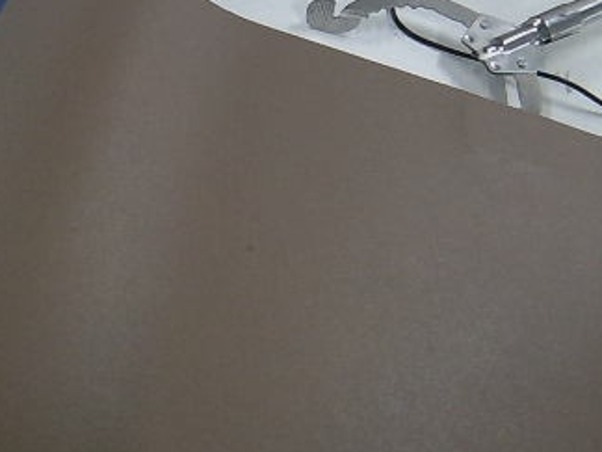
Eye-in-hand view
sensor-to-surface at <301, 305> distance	0.294 m
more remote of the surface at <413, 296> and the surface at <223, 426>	The surface at <413, 296>
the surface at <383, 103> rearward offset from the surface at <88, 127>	0.059 m
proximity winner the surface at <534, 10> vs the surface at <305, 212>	The surface at <305, 212>
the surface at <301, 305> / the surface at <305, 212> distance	0.040 m
